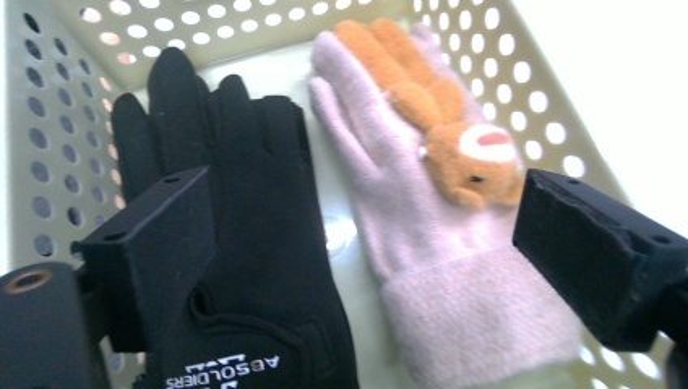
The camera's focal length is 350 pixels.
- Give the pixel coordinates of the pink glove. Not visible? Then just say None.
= <422, 235>
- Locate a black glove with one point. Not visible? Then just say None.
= <244, 235>
